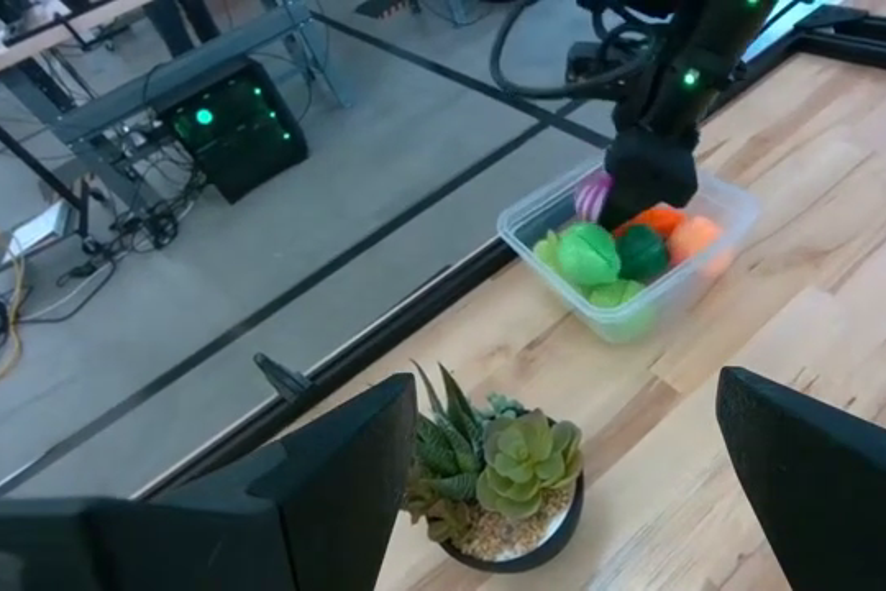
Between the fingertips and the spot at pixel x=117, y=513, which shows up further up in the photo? The fingertips
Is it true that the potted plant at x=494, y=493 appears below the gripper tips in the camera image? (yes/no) Yes
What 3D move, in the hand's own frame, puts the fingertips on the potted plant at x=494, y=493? 23 mm to the left / 155 mm down / 156 mm forward
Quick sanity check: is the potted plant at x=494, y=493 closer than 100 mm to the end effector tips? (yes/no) No
